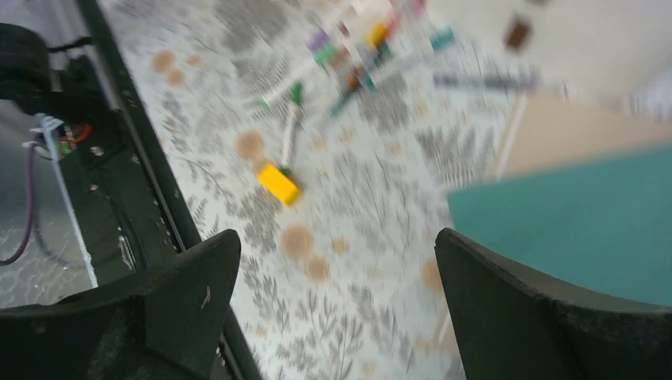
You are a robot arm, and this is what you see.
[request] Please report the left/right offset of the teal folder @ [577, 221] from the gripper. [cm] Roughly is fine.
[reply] About 24 cm to the right.
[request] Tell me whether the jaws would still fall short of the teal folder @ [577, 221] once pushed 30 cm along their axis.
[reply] No
